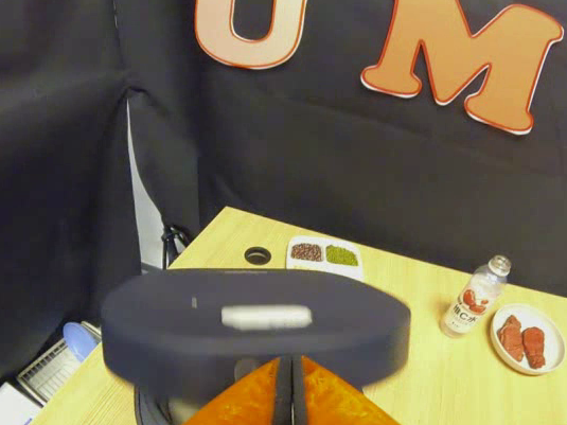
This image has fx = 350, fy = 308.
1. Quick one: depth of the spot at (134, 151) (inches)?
about 37.0 inches
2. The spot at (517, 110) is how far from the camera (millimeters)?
about 507 millimeters
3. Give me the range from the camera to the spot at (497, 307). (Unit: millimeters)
about 603 millimeters
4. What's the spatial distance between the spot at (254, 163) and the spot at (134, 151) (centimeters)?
about 42.3 centimeters
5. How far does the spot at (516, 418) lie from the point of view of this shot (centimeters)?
about 35.5 centimeters
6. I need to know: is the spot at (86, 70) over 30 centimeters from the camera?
yes
